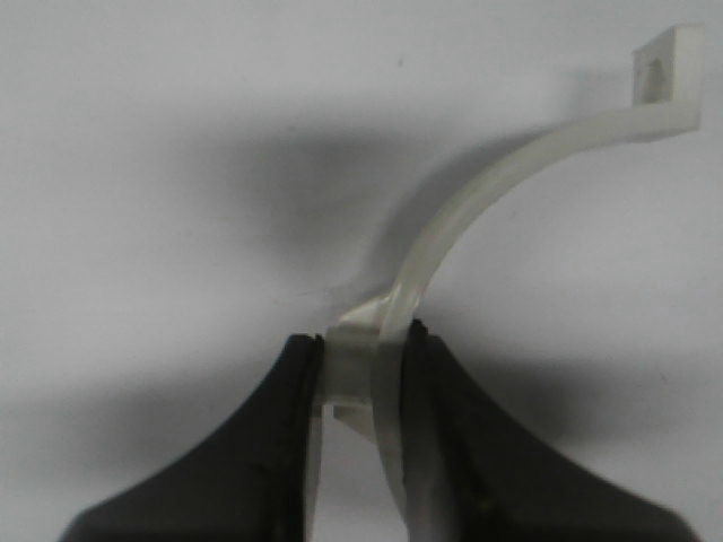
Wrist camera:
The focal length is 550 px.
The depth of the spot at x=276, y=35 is 0.15m.
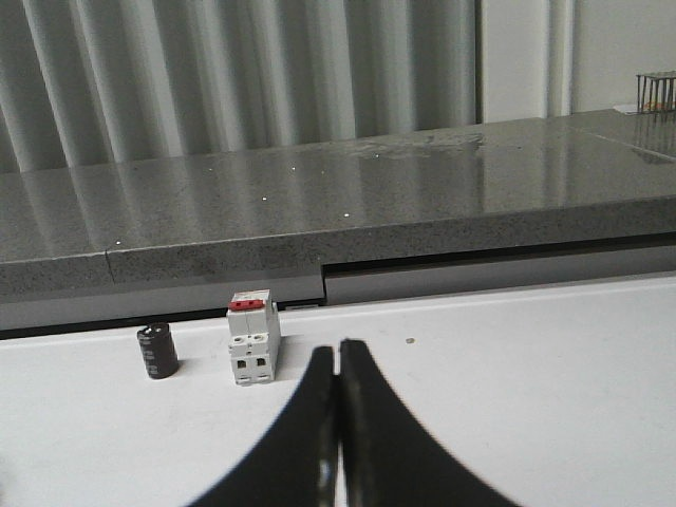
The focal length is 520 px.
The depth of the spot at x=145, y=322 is 0.61m.
